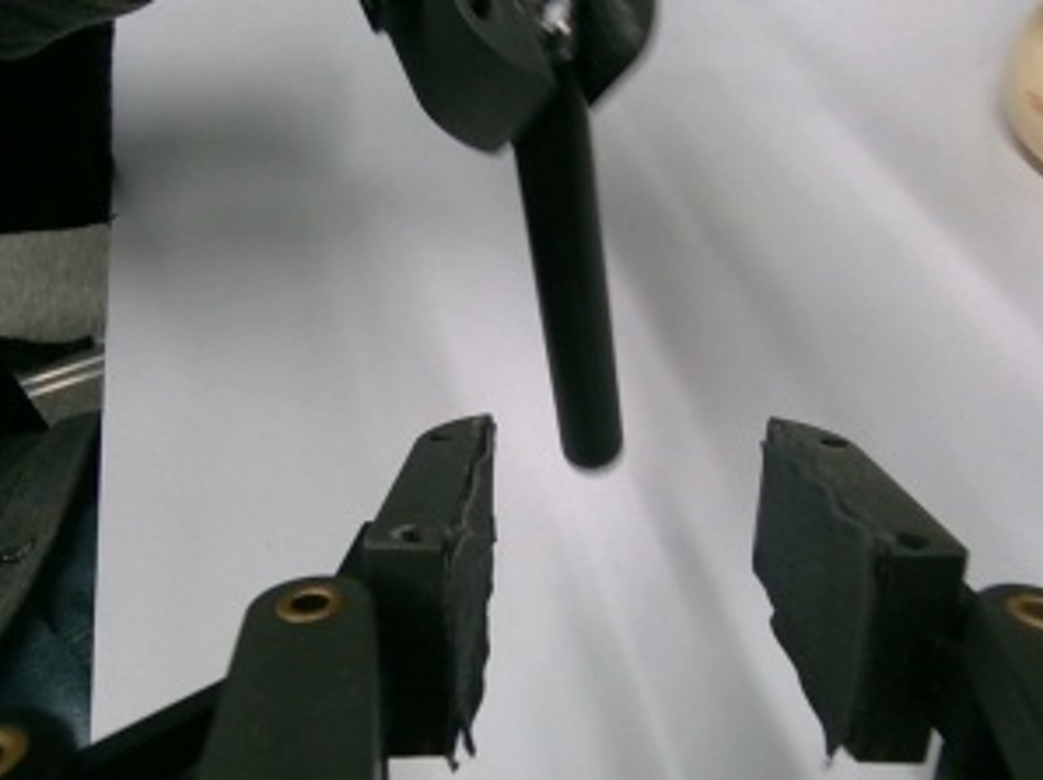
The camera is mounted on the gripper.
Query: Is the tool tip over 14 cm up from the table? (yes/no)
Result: No
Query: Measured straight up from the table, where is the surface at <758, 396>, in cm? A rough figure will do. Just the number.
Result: 0
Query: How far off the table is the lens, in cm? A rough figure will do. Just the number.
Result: 16
